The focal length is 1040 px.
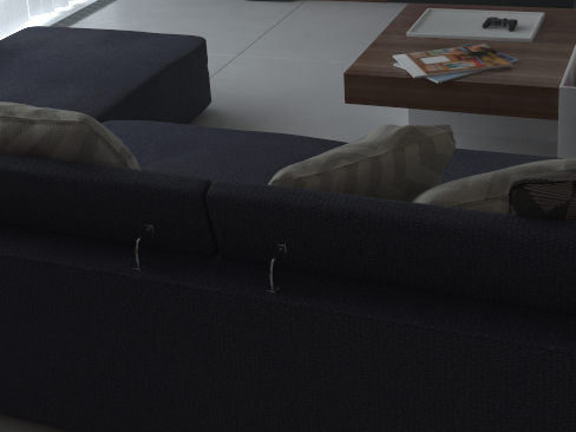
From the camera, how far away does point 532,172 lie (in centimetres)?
194

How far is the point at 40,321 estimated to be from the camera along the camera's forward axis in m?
2.14

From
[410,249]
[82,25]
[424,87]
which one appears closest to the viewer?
[410,249]

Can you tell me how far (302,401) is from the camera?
77.7 inches

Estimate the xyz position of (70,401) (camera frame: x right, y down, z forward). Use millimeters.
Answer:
(-454, 384, 2204)

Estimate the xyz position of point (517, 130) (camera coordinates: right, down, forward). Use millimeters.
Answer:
(759, -290, 3558)

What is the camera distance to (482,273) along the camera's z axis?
1819mm

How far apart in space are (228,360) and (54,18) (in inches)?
146

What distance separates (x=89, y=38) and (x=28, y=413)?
1935 millimetres

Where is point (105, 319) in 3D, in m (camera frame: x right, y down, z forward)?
(-0.36, 0.20, 2.06)

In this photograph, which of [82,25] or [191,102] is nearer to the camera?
[191,102]

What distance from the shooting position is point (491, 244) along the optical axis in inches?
69.7

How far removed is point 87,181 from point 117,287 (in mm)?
212

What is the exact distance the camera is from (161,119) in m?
3.54

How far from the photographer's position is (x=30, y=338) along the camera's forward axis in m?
2.17

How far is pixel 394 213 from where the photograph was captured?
182cm

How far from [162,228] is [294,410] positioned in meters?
0.41

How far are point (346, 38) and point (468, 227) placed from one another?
3008 millimetres

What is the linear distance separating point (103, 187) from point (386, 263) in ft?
1.83

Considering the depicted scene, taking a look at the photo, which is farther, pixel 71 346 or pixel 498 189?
pixel 71 346

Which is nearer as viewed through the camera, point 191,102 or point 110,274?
point 110,274

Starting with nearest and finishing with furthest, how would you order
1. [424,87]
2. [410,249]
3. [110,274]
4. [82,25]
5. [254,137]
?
1. [410,249]
2. [110,274]
3. [254,137]
4. [424,87]
5. [82,25]

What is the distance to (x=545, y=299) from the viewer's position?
1811mm
